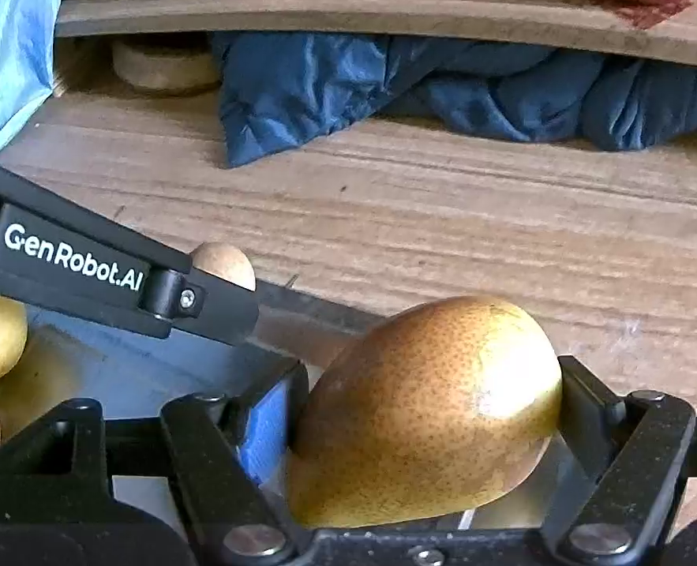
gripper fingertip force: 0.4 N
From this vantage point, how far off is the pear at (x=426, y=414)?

11 cm from the camera.

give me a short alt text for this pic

A black robotic gripper holds a speckled yellow-brown fruit in front of a wooden surface.

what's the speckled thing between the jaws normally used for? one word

Eating

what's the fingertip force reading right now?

0.4 N

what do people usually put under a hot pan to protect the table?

A trivet

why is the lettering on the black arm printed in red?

It isn't red, the lettering on the black arm is white.

